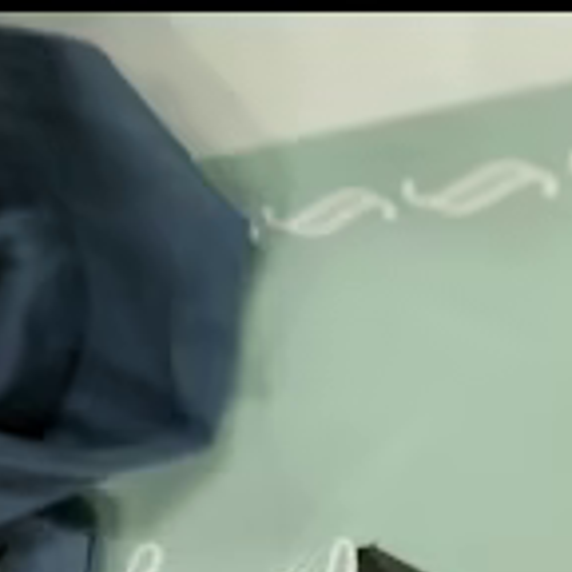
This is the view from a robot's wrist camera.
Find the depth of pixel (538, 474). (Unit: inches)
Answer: 8.8
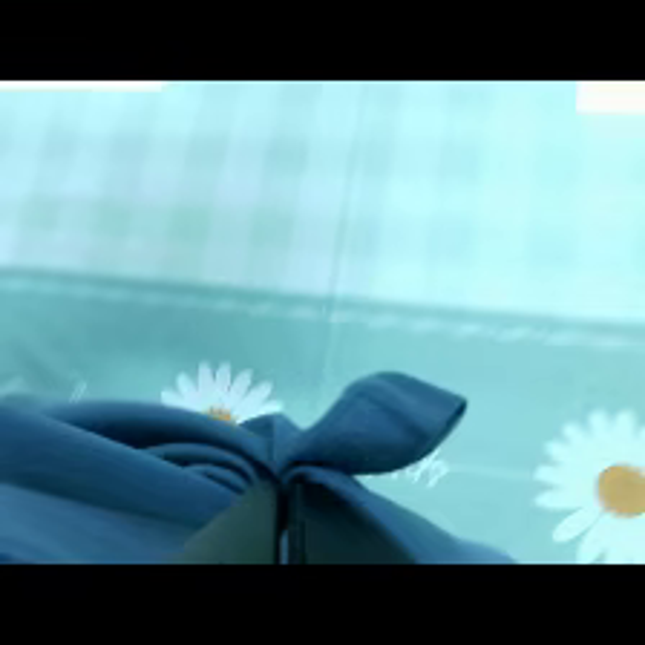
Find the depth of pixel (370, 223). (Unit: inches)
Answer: 23.2
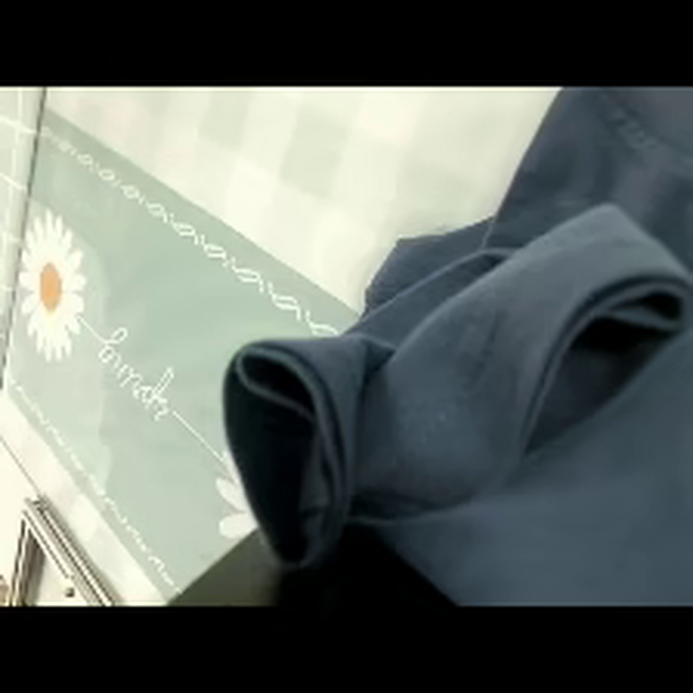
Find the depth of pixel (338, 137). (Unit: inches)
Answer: 13.9
